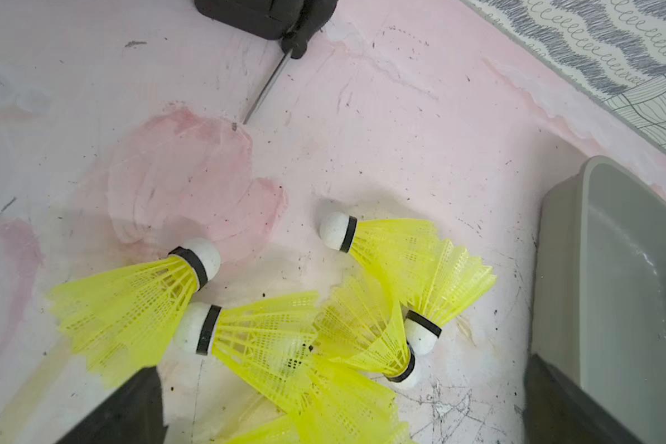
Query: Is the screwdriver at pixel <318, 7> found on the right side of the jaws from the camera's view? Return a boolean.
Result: false
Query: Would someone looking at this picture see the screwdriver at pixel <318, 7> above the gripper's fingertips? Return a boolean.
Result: True.
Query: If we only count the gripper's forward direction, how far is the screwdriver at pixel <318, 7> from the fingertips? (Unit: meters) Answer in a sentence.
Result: Looking down the gripper's axis, the fingertips are behind the screwdriver at pixel <318, 7> by 0.283 meters.
